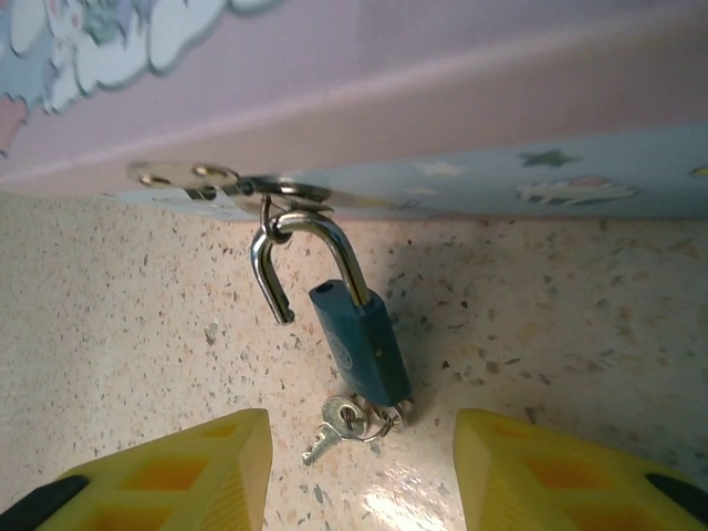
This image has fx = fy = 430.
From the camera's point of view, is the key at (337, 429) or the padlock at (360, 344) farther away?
The key.
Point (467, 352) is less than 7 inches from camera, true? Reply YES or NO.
YES.
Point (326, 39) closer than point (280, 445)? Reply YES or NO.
YES.
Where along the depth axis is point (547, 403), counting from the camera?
3.6 inches.
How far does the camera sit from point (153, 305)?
7.7 inches.
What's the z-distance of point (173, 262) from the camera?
7.4 inches.
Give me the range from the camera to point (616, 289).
3.4 inches.
